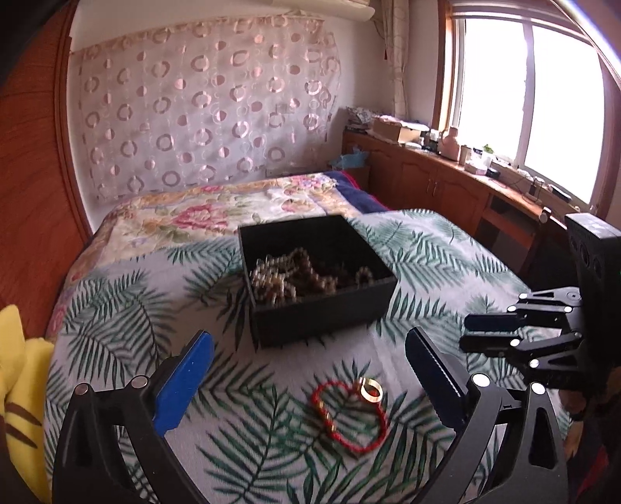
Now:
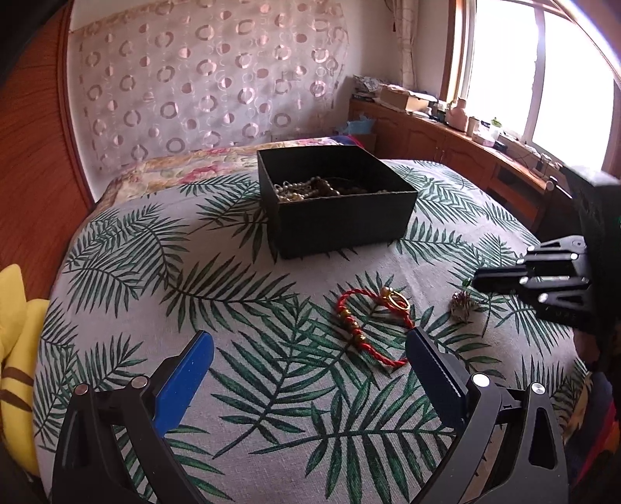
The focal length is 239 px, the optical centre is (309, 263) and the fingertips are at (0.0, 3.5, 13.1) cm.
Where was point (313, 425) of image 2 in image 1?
[288, 497]
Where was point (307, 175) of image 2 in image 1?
[290, 247]
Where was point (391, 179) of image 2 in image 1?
[372, 258]
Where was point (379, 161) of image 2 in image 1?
[362, 235]
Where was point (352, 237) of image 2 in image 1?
[331, 322]
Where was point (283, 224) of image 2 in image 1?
[259, 325]
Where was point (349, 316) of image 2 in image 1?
[323, 409]
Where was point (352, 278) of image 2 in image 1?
[329, 368]
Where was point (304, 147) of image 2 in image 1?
[285, 220]
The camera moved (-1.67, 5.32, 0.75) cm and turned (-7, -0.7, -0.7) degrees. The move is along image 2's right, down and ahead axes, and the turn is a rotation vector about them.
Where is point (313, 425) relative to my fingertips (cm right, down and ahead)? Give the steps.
In image 1: (288, 497)
Lens distortion: too large to triangulate
Depth by eye ≈ 11.2 cm
Right of the camera ≈ 0.2 cm
Down from the camera ≈ 9.1 cm
From the fingertips = (right, down, depth) - fingertips = (0.2, 9.1, 11.2) - (0.0, 3.5, 13.1) = (0.2, 5.6, -1.9) cm
Is that point where the fingertips would close? no
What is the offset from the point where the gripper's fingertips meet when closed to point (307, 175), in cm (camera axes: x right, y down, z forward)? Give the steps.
In image 1: (290, 247)
Lens distortion: too large to triangulate
Depth by eye ≈ 27.7 cm
Right of the camera ≈ -0.3 cm
Down from the camera ≈ -10.8 cm
From the fingertips = (right, down, depth) - fingertips = (-0.3, -10.8, 27.7) - (0.0, 3.5, 13.1) = (-0.3, -14.3, 14.6) cm
Is that point where the fingertips would close? no
